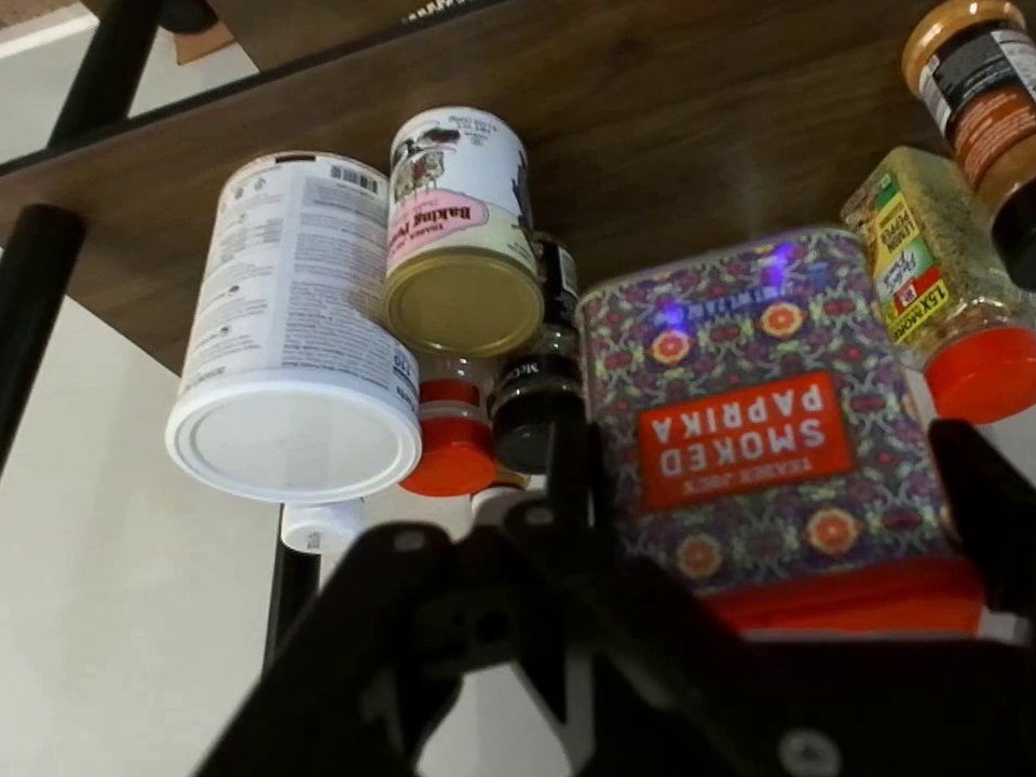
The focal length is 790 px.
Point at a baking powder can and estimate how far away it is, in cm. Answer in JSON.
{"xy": [463, 289], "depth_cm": 33.4}
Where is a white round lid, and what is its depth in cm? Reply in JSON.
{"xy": [324, 527], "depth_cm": 39.7}
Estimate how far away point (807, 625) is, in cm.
12.8
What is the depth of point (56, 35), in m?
1.313
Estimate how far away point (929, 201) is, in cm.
40.0
